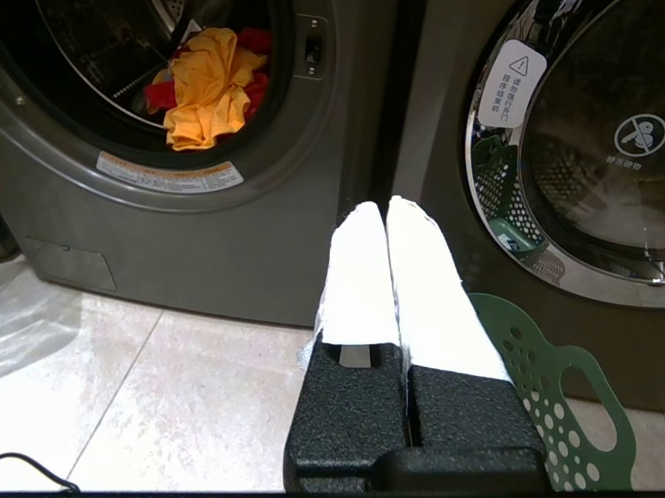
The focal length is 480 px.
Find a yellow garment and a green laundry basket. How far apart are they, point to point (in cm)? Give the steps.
Yellow garment: pixel (211, 68), depth ~ 78.5 cm
Green laundry basket: pixel (585, 469), depth ~ 56.8 cm
Difference in the image plane ~ 74.6 cm
Depth difference = 78.5 - 56.8 = 21.7 cm
Total distance = sqrt(difference in the image plane**2 + depth difference**2) = sqrt(74.6**2 + 21.7**2) = 77.7 cm
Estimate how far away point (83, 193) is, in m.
0.793
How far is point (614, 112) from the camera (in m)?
0.531
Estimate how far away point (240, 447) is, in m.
0.805
